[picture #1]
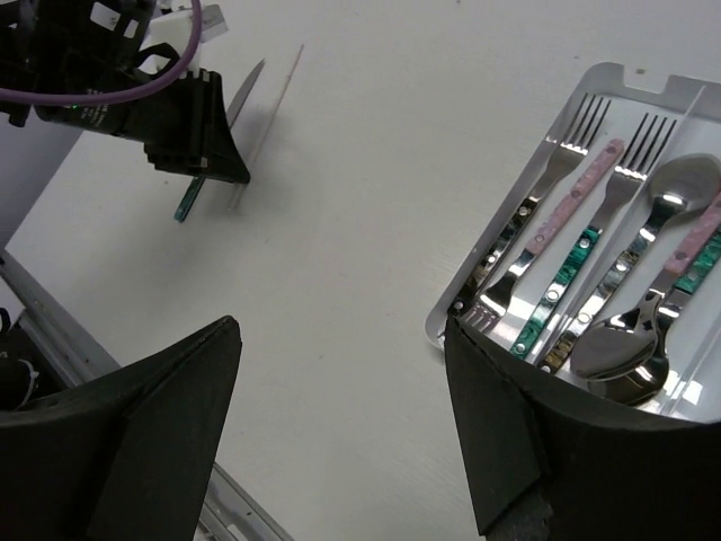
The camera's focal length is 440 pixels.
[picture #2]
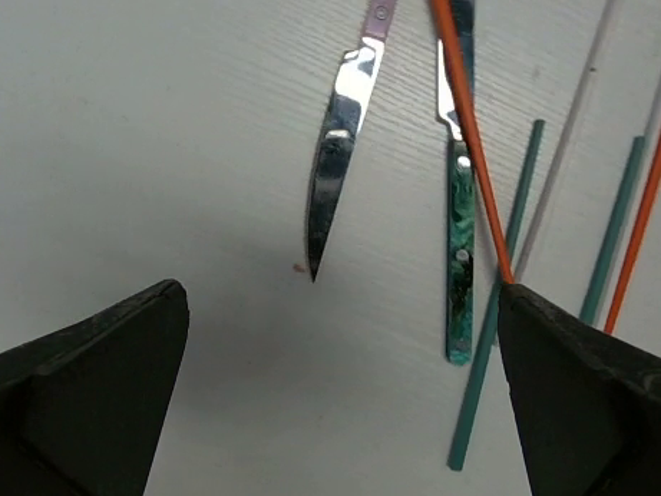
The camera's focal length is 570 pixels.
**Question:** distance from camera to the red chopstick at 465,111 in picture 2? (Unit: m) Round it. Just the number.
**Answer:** 0.27

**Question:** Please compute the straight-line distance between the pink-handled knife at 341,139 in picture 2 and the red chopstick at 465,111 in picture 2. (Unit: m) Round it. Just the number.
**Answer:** 0.06

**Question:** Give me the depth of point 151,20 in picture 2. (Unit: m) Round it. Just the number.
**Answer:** 0.26

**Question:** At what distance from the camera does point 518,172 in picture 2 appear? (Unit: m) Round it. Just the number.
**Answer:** 0.28

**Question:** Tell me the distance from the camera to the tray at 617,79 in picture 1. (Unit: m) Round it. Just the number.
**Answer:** 0.35

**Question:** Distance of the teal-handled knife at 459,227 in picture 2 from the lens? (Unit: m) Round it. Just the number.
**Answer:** 0.28

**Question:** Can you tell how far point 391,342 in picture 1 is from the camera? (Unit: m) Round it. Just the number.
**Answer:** 0.38

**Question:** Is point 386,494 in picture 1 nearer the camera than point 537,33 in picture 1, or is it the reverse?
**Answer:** point 386,494 in picture 1

